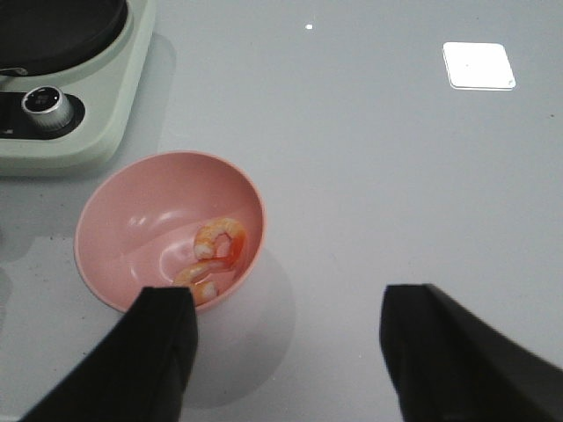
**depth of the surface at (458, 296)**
13.5 in

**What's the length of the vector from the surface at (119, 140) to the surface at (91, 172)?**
2.0 in

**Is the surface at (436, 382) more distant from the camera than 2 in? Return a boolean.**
true

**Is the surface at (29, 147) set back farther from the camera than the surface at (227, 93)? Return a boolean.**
false

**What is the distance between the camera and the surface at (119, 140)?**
15.0 in

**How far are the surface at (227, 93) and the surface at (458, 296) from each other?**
11.7 in

